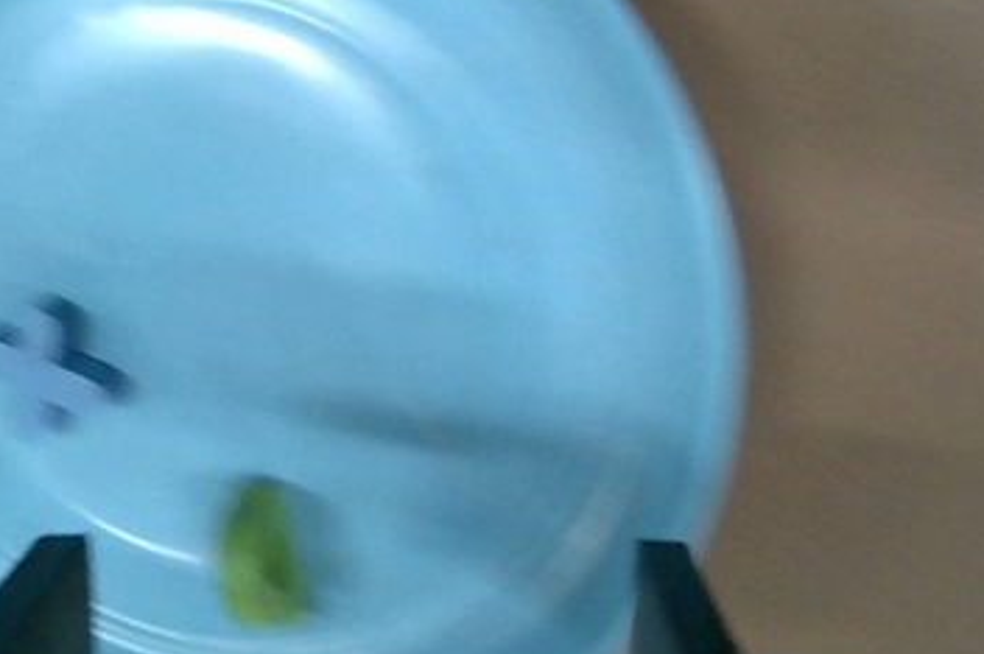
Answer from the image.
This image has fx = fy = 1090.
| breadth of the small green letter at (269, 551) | 0.6 inches |
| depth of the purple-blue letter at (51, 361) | 8.4 inches |
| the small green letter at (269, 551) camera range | 8.4 inches |
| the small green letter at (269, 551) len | 1.1 inches |
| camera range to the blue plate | 7.9 inches |
